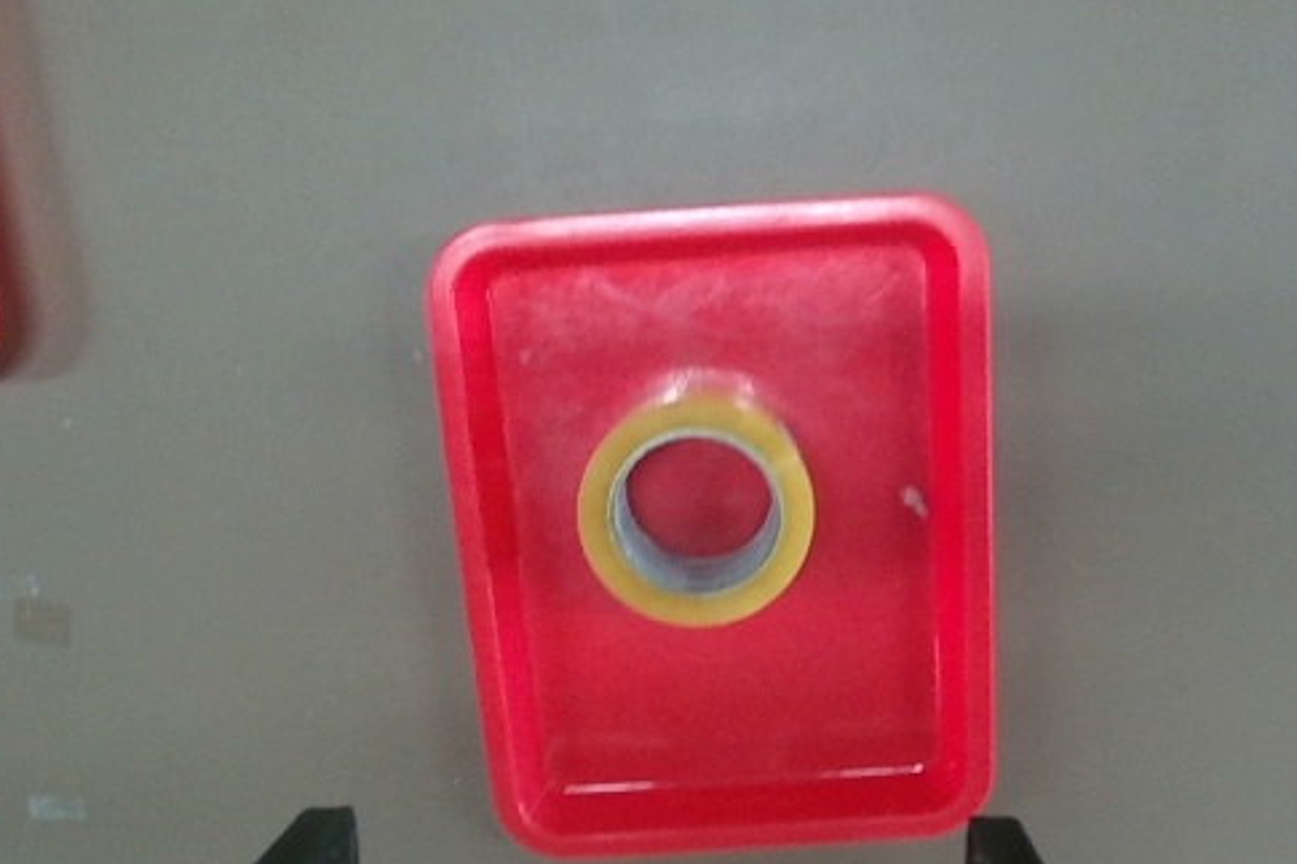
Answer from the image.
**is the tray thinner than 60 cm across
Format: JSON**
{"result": true}

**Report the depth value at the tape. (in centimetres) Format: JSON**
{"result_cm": 50.1}

